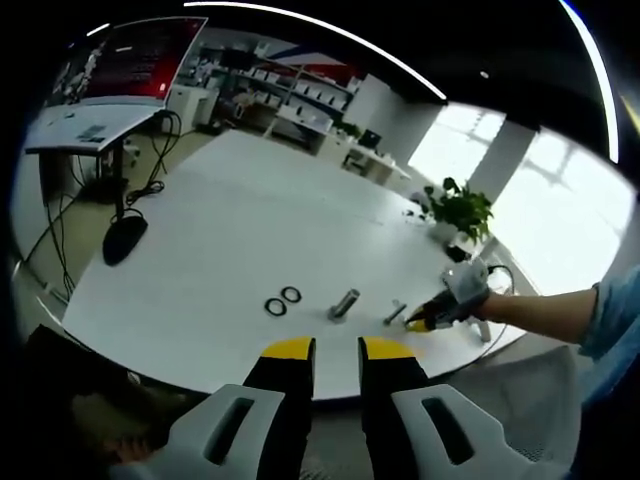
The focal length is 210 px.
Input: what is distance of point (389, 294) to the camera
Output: about 48.0 cm
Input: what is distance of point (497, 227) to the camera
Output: about 221.6 cm
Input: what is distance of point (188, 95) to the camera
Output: about 196.5 cm
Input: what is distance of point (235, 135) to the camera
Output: about 90.8 cm
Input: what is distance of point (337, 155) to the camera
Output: about 294.9 cm
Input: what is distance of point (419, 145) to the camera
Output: about 404.0 cm
